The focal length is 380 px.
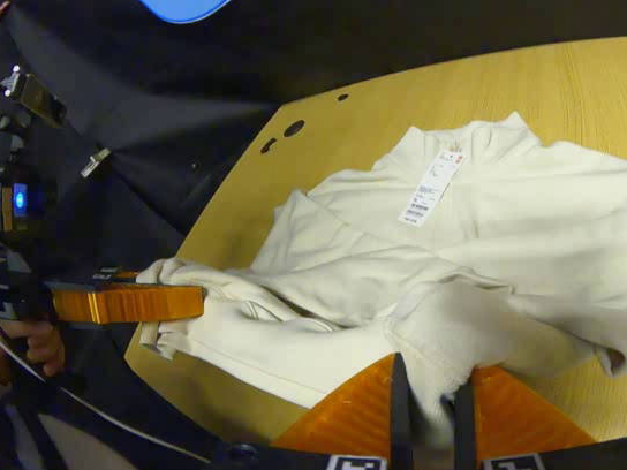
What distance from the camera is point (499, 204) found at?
34.8cm

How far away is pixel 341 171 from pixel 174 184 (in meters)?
0.576

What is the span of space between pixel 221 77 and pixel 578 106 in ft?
2.269

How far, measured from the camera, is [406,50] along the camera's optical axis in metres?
0.580

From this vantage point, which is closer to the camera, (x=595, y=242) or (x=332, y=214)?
(x=595, y=242)

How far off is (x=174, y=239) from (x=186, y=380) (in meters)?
0.629

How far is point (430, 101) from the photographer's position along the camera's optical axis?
564 millimetres

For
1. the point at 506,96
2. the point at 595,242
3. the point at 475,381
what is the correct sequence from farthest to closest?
the point at 506,96
the point at 595,242
the point at 475,381

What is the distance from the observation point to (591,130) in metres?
0.333

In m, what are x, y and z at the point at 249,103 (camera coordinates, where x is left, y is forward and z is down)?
(0.168, 0.821, -0.342)

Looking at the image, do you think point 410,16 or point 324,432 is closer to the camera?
point 324,432

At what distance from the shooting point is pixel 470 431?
0.082 metres

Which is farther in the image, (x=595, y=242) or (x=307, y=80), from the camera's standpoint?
(x=307, y=80)

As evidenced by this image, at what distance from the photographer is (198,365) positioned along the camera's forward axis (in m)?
0.474

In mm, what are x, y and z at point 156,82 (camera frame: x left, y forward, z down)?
(404, 757, -381)

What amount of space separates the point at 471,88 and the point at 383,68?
20.3cm

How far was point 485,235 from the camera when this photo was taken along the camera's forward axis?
33.4 centimetres

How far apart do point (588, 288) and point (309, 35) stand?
62.6 cm

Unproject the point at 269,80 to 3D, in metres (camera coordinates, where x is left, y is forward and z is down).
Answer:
(0.114, 0.727, -0.364)

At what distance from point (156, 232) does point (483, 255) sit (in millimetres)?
896

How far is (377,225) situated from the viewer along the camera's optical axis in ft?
1.465

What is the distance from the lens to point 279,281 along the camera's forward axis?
16.79 inches

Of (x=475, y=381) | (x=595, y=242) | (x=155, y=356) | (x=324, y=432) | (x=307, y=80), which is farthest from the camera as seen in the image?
(x=307, y=80)
